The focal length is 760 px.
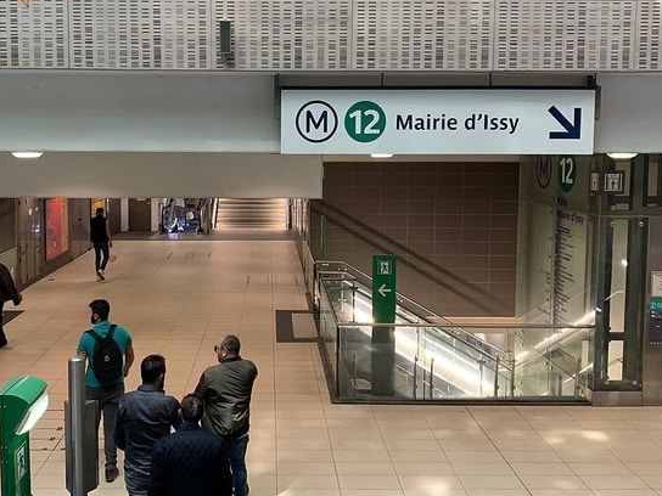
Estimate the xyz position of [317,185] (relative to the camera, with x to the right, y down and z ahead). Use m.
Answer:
(-0.15, -0.65, 7.74)

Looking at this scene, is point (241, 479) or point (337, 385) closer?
point (241, 479)

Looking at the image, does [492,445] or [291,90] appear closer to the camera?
[291,90]

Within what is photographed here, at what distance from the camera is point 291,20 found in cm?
555

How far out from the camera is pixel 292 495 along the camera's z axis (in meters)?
5.74

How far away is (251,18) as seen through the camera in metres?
5.52

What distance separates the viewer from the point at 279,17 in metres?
5.54

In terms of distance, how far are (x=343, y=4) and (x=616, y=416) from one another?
16.2ft

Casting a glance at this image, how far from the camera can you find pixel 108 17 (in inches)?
213

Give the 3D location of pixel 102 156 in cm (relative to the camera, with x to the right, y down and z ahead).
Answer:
(-237, -95, 766)

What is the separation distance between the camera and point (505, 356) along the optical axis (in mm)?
8340

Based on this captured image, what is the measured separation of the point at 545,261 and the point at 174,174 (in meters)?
5.45

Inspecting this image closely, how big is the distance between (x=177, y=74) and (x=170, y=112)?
0.29 meters

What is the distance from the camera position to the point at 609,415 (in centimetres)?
782

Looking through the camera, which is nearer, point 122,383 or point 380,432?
point 122,383

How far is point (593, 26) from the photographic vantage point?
18.8 ft

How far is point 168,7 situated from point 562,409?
5.52 metres

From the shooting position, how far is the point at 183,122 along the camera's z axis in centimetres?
577

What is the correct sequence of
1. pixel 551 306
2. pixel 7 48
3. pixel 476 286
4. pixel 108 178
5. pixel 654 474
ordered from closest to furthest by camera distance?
pixel 7 48 < pixel 654 474 < pixel 108 178 < pixel 551 306 < pixel 476 286

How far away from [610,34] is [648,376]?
3.91 meters

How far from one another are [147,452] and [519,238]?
28.7 feet

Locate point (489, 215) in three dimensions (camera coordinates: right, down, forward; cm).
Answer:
(278, -58, 1357)

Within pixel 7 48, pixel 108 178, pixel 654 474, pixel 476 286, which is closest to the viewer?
pixel 7 48
